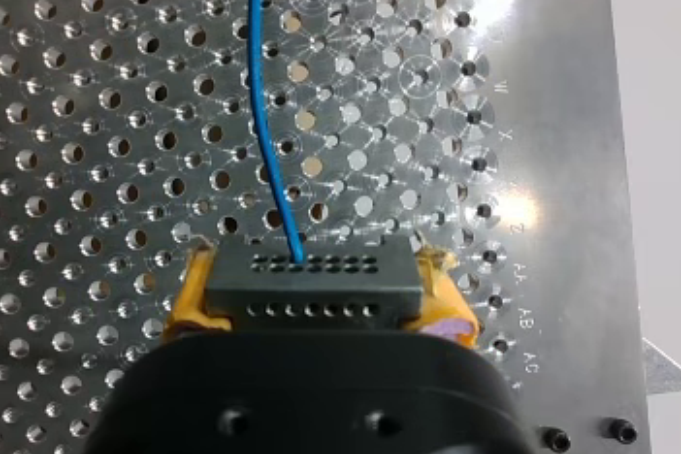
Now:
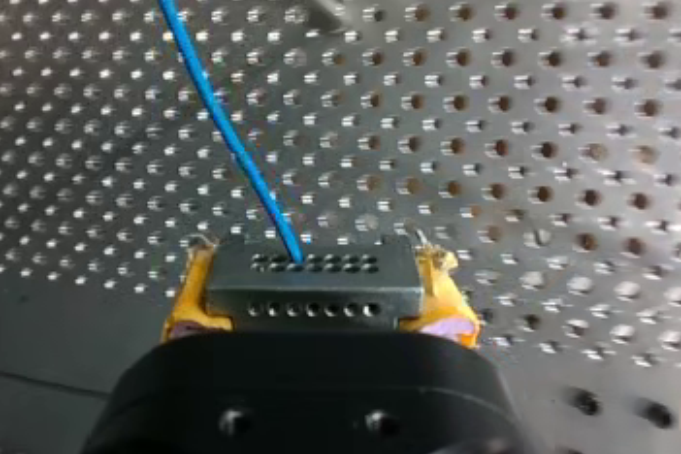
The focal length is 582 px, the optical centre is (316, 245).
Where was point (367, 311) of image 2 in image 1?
moved
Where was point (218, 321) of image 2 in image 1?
moved
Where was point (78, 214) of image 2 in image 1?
out of view
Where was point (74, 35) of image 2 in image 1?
out of view
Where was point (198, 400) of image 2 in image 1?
on the gripper
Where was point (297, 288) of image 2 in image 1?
moved
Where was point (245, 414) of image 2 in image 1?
on the gripper
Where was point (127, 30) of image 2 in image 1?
out of view
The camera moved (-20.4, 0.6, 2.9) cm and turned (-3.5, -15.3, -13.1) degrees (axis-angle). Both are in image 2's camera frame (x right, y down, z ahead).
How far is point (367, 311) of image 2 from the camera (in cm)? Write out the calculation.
In image 1: it moved, so can't triangulate
Estimated depth ≈ 11.5 cm
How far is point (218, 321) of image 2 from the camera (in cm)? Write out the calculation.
In image 1: it moved, so can't triangulate
Estimated depth ≈ 11.5 cm
